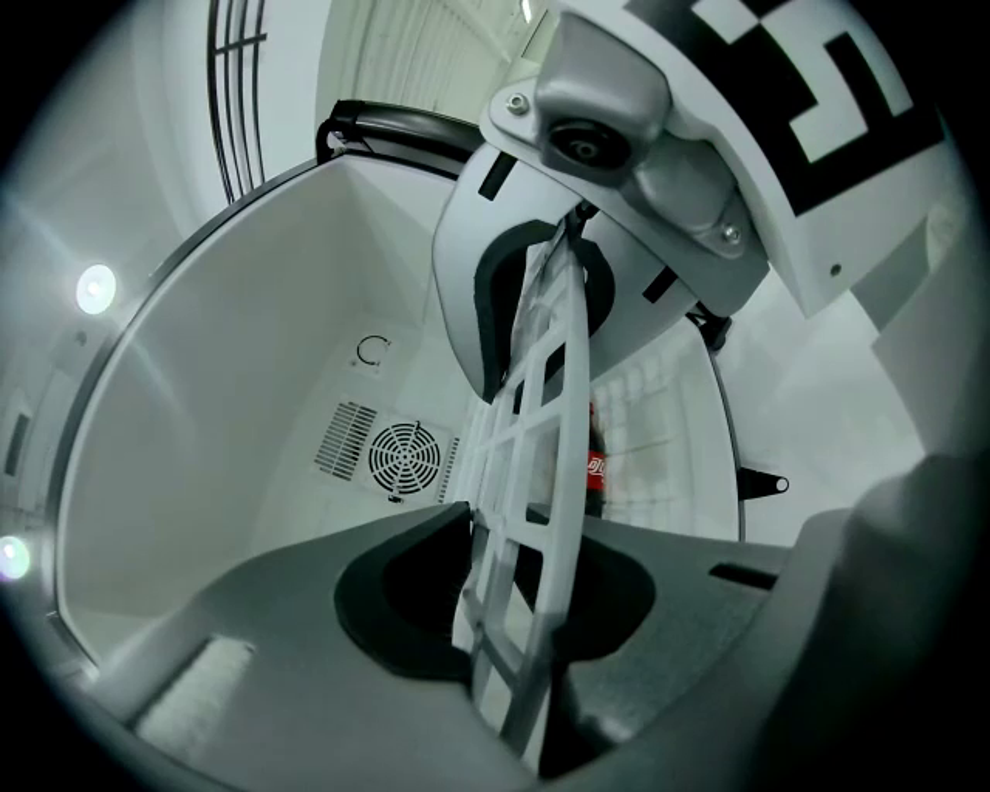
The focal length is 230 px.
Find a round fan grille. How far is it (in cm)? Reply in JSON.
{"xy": [404, 458], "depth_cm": 24.9}
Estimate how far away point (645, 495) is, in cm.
21.2
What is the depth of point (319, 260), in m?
0.17
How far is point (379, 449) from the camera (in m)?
0.24
